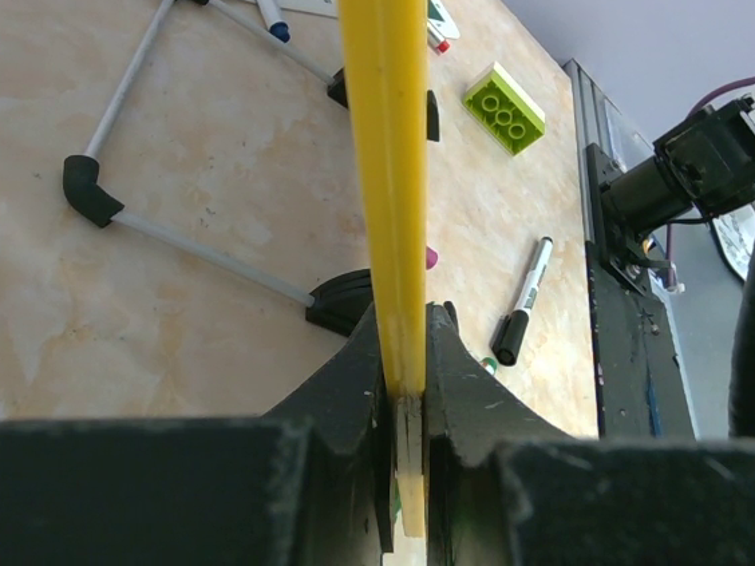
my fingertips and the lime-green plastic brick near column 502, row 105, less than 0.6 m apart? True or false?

true

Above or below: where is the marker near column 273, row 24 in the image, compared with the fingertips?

The marker near column 273, row 24 appears above the fingertips in the image.

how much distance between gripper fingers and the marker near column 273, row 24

Something like 8.9 in.

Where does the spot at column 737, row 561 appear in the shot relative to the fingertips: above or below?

In the shot, the spot at column 737, row 561 is below the fingertips.

